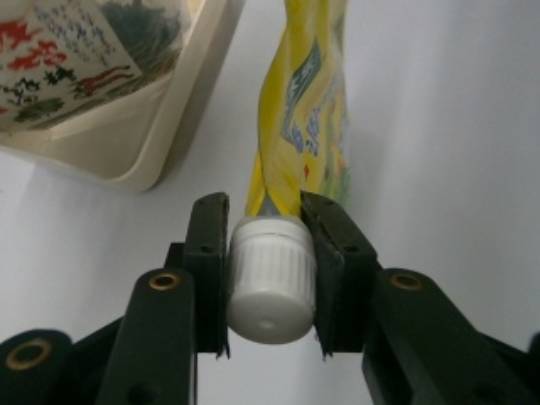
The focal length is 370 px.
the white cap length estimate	0.029 m
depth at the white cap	0.081 m
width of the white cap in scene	0.018 m
